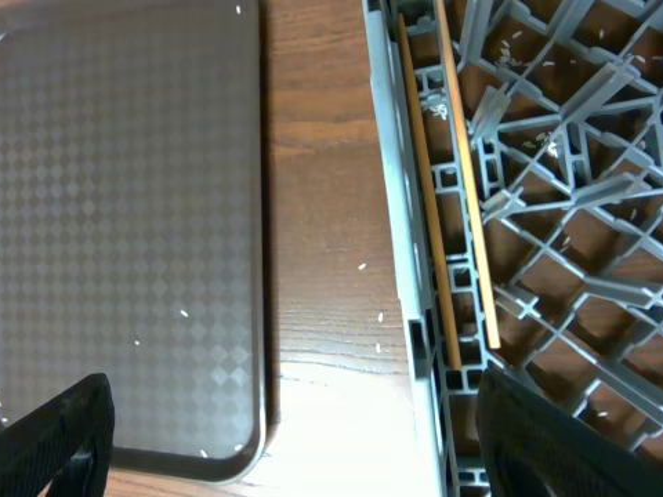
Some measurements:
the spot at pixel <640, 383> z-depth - 27.8 cm
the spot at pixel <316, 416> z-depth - 34.0 cm
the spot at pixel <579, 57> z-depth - 29.1 cm
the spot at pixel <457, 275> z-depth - 30.7 cm
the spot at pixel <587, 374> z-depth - 29.7 cm
